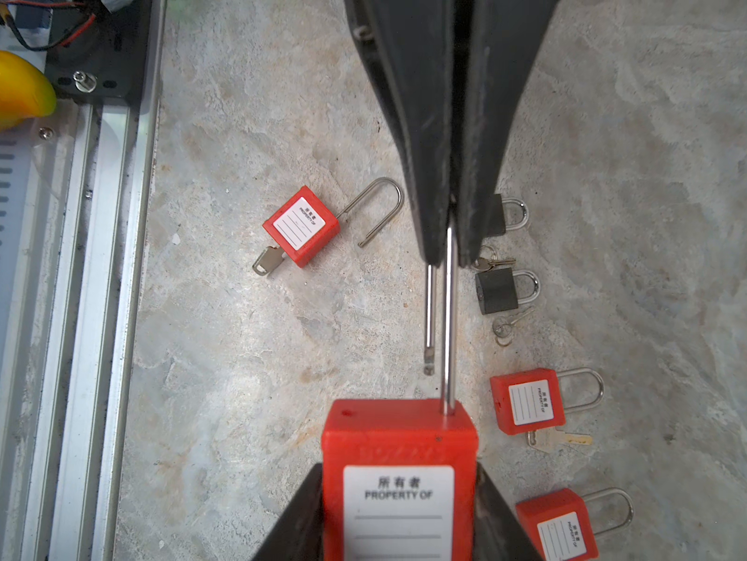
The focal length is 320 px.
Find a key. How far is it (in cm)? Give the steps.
Position in the image: (546, 439)
Endpoints: (527, 443), (590, 435)
Apparent span = √((590 - 527)² + (443 - 435)²) = 64 px
Physical span ≈ 5.2 cm
Distance = focal length · physical span / apparent span = 320 · 5.2 / 64 = 26.0 cm
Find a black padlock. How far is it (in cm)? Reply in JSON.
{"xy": [496, 289], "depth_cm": 25.2}
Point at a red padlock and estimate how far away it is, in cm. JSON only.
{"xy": [527, 398], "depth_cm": 23.6}
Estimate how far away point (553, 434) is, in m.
0.253
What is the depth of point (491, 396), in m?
0.255
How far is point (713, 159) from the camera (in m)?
0.282
